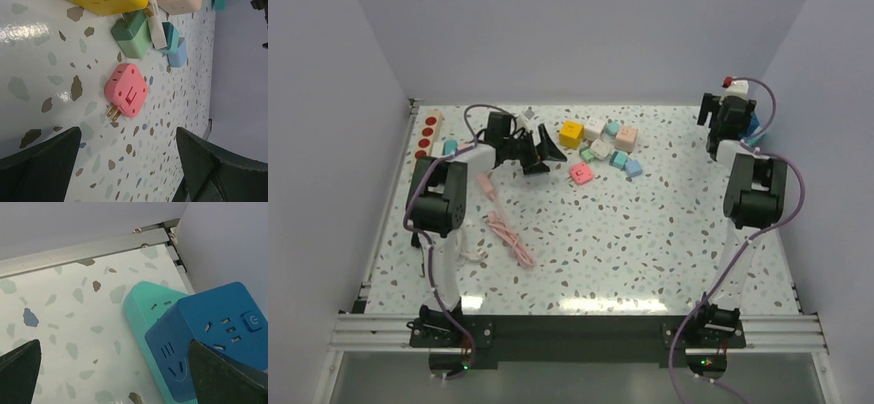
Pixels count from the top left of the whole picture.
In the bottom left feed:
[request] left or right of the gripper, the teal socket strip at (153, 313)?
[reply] Right.
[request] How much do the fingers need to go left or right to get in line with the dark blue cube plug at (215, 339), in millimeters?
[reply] Right by 64mm.
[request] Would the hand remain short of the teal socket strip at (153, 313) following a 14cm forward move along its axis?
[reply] No.
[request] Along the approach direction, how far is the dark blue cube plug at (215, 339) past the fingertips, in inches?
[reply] About 0.4in.
